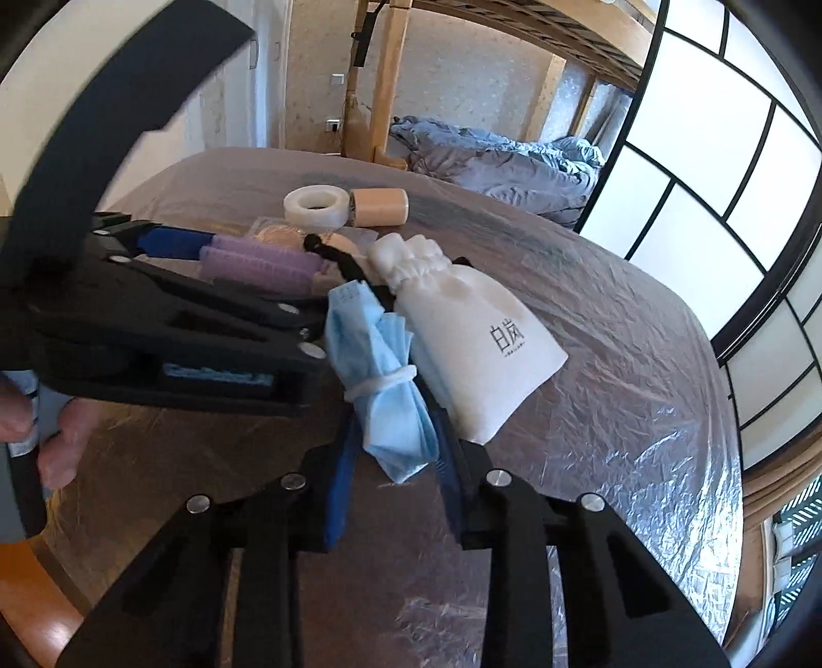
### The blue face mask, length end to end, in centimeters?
Roughly 7.3 centimetres

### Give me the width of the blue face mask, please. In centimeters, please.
Roughly 2.5 centimetres

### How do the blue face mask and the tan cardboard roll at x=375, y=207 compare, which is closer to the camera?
The blue face mask

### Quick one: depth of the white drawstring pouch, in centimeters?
Roughly 12.3 centimetres

